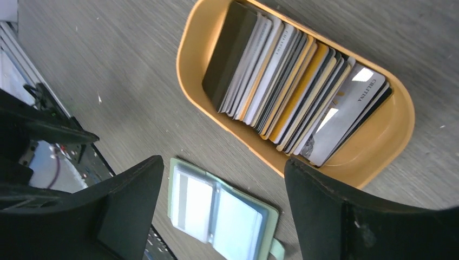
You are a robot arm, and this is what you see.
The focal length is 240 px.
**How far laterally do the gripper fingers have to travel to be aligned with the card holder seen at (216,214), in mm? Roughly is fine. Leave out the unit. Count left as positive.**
9

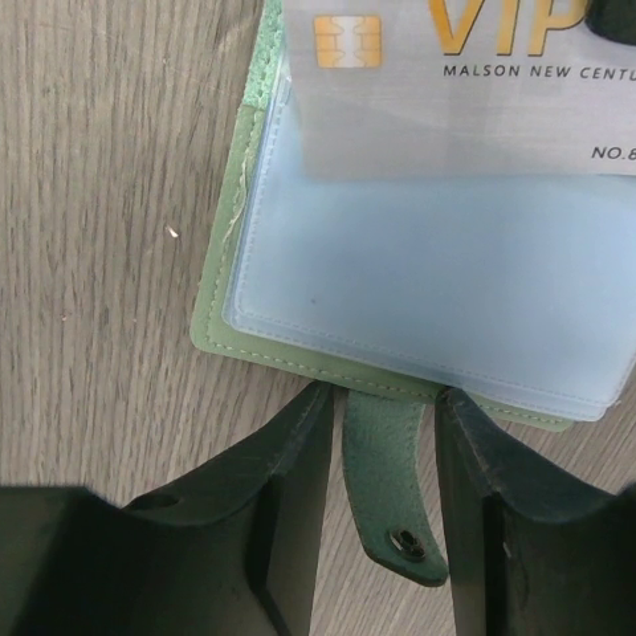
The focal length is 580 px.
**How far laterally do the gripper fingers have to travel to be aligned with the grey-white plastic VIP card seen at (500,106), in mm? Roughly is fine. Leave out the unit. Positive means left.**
-23

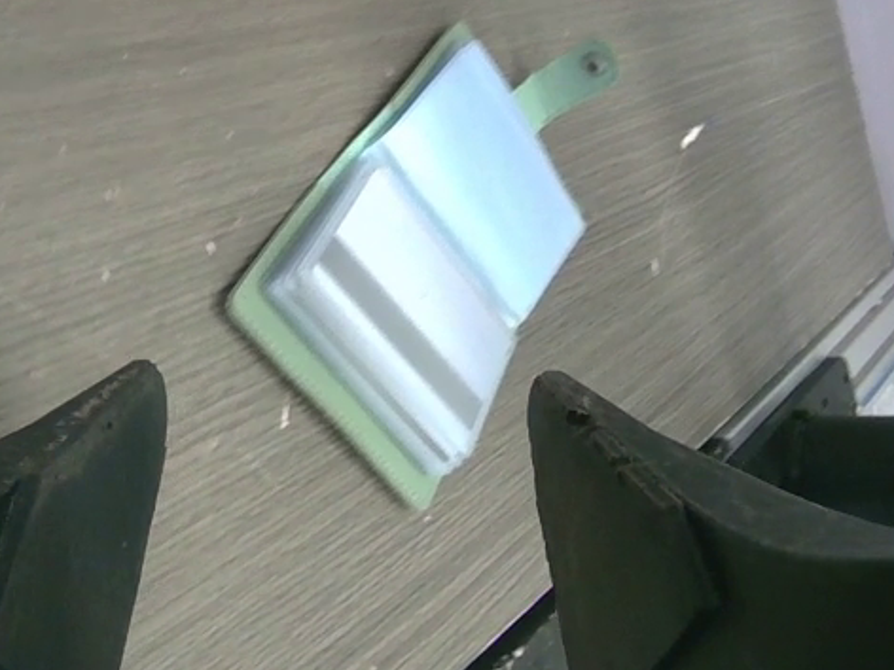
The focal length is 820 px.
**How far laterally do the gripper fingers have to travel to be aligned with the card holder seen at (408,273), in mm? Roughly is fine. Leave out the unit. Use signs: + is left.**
-20

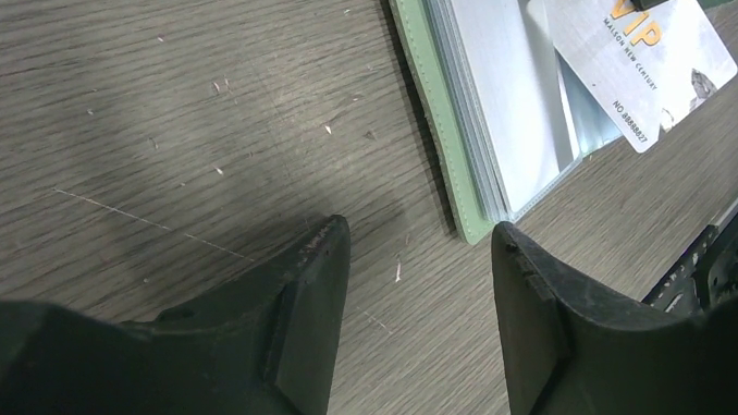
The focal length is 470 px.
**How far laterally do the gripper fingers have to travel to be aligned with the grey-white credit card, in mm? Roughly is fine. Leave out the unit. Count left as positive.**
-87

